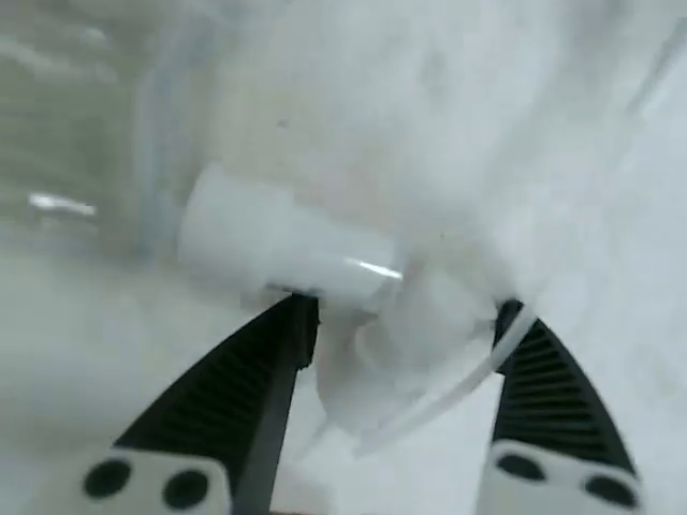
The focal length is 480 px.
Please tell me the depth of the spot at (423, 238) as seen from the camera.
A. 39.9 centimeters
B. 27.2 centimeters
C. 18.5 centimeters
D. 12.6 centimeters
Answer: D
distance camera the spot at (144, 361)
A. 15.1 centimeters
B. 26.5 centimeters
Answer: A
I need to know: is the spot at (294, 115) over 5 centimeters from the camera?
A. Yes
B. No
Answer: A
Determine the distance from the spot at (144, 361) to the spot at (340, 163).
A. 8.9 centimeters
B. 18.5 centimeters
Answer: A
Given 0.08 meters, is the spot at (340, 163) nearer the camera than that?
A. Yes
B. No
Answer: B
